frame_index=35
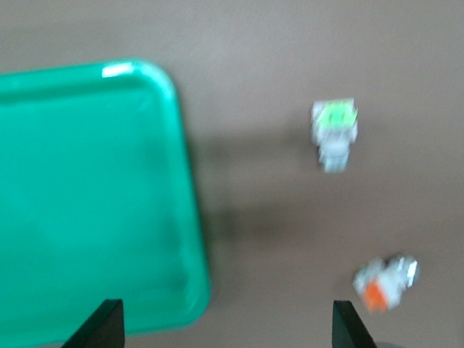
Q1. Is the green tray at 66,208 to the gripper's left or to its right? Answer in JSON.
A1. {"answer": "left"}

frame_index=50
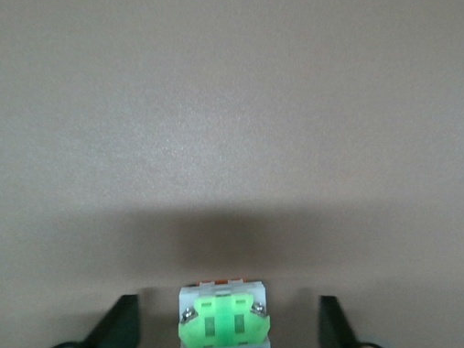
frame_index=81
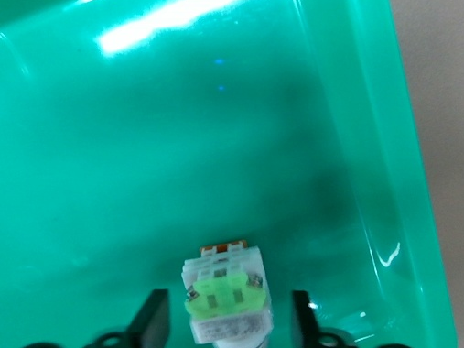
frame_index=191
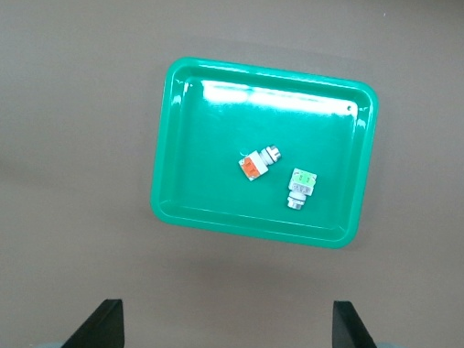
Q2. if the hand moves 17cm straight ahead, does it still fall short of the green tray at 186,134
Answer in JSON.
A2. {"answer": true}

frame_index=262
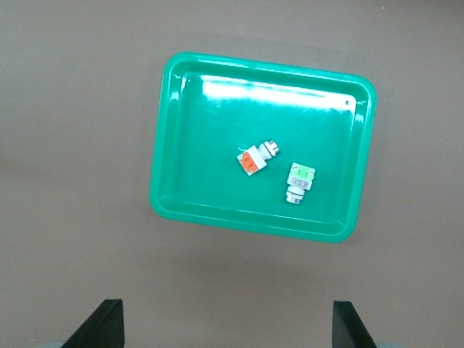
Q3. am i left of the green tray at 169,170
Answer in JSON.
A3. {"answer": false}

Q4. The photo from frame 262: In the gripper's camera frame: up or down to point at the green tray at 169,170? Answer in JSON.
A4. {"answer": "up"}

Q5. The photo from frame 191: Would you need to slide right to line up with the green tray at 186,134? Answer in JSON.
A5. {"answer": false}

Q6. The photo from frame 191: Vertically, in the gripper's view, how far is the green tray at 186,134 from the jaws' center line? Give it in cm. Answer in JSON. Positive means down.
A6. {"down_cm": -9}

